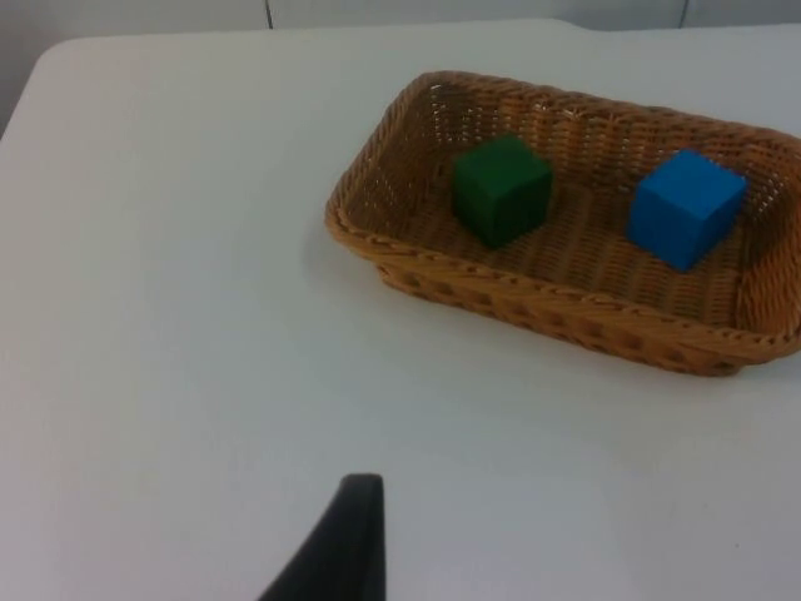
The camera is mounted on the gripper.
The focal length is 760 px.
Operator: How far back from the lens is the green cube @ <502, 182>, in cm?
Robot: 49.9
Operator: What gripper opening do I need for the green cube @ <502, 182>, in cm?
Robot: 7.2
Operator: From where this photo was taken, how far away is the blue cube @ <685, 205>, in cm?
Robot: 47.9
